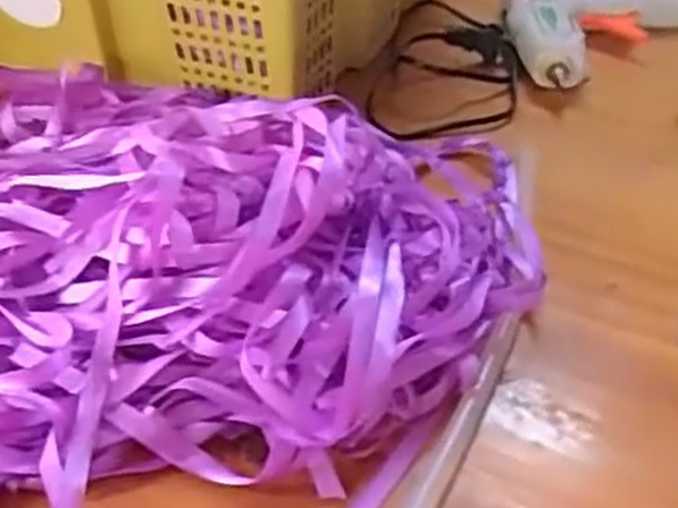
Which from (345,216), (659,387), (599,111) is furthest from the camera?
(599,111)

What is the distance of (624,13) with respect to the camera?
73.0 cm

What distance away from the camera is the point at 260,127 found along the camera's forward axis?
48.2cm

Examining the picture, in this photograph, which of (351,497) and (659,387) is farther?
(659,387)

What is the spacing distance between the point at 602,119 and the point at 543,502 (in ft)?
1.135

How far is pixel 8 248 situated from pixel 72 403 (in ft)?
0.363

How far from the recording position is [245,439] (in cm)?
39.8

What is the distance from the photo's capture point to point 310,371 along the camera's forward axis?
378 millimetres

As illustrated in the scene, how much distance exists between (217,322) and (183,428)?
0.160 feet

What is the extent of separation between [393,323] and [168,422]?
10.9 centimetres

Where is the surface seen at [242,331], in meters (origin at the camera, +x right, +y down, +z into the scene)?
(-0.043, 0.035, 0.395)

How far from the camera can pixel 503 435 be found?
0.392 metres

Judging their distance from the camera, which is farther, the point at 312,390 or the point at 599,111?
the point at 599,111

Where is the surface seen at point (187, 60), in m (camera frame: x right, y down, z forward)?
(-0.102, -0.132, 0.590)

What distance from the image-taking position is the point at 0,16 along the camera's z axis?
25.64 inches

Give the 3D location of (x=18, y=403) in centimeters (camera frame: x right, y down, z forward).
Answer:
(-14.0, 6.5, 38.8)

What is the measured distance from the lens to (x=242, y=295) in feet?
1.336

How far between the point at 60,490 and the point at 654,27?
24.02 inches

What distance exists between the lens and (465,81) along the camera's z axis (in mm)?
639

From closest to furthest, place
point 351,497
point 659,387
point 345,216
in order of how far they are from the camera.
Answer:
point 351,497 → point 659,387 → point 345,216

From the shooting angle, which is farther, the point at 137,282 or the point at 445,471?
the point at 137,282

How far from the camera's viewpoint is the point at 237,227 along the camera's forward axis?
0.408 m

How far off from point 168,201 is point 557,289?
0.713 feet
